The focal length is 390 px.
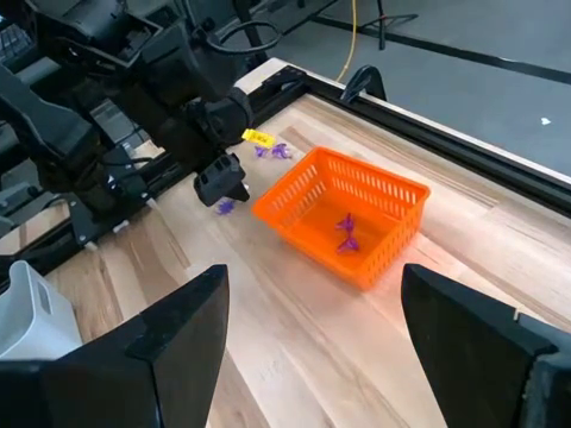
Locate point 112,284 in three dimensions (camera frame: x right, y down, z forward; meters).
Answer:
(-0.226, 0.093, 0.500)

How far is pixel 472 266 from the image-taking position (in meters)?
0.35

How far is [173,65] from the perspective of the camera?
348mm

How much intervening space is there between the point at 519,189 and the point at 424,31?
7.412ft

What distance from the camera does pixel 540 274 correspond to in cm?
32.2

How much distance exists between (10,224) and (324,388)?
9.107ft

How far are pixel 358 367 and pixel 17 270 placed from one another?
1.358ft

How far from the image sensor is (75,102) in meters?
0.91

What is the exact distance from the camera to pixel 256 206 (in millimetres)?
416

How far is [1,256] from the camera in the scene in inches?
21.05

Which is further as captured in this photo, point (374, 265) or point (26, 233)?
point (26, 233)

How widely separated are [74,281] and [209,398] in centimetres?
52.8

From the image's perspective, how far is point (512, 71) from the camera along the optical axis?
177.3cm

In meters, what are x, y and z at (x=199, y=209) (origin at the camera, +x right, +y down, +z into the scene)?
(-0.121, -0.006, 0.541)

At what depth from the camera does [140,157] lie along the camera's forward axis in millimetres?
695

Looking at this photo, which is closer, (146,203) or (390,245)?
(390,245)

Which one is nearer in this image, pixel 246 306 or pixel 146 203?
pixel 246 306
